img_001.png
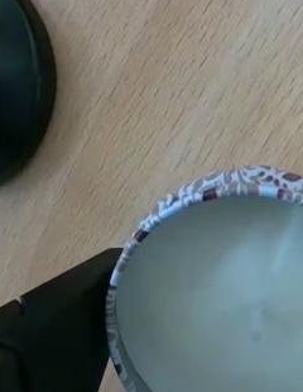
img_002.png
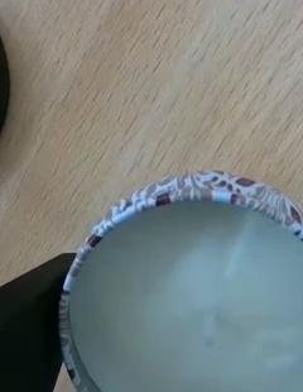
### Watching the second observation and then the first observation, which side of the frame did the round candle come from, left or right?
left

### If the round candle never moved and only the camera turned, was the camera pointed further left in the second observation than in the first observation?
no

